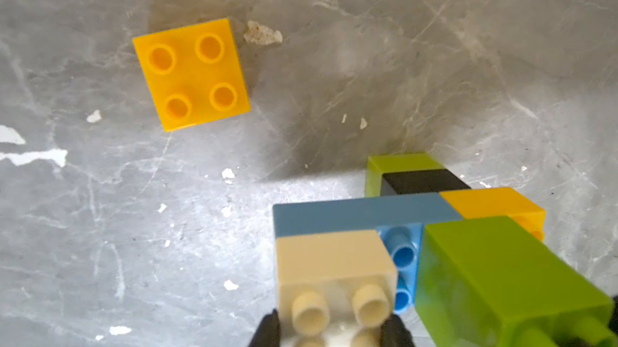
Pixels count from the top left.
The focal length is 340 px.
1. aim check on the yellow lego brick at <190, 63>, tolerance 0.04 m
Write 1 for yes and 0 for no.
0
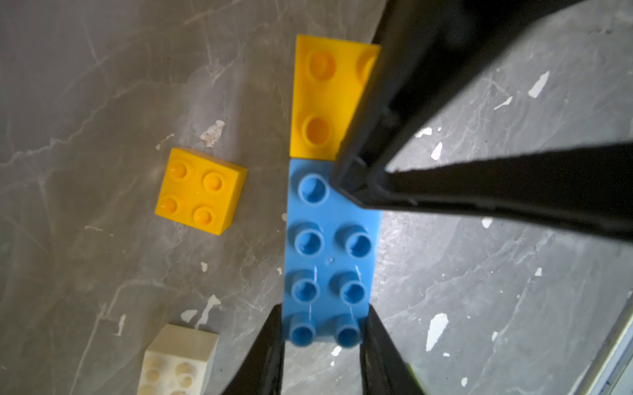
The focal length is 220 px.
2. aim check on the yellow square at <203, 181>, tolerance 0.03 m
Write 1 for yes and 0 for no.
0
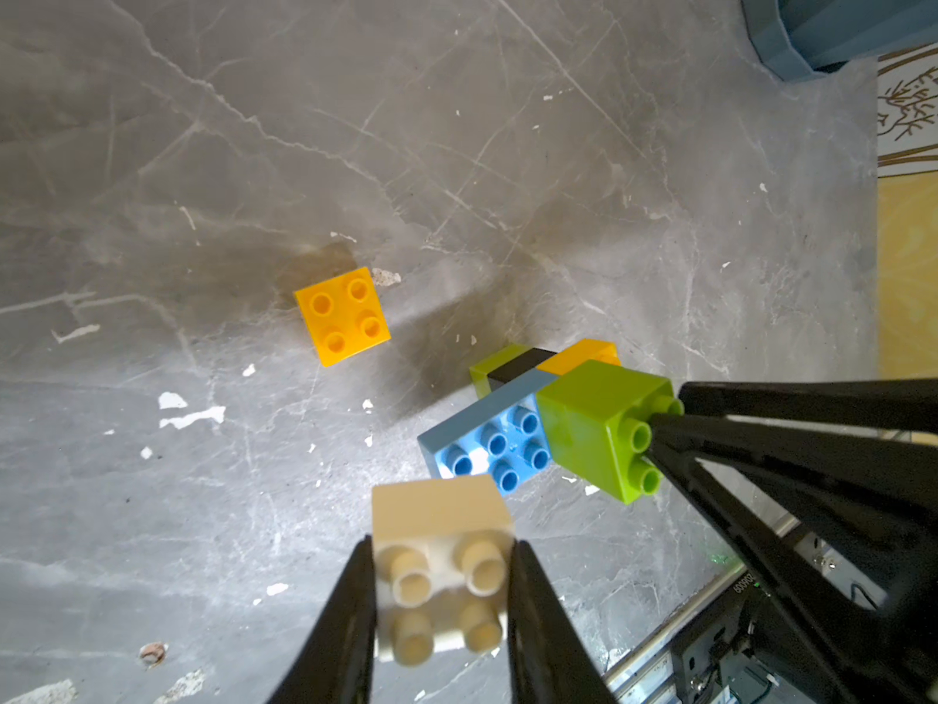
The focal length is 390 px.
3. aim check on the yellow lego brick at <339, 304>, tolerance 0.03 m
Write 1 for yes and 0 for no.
0
